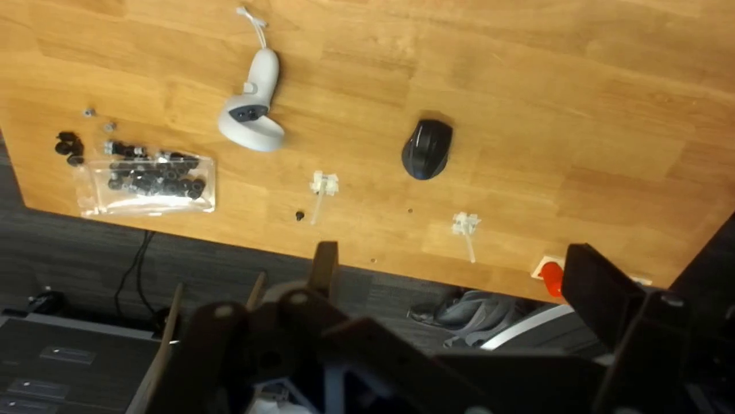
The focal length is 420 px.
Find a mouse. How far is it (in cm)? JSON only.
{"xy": [425, 156], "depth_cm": 64.3}
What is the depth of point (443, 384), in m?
0.075
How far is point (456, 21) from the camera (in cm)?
55.7
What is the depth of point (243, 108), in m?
0.589
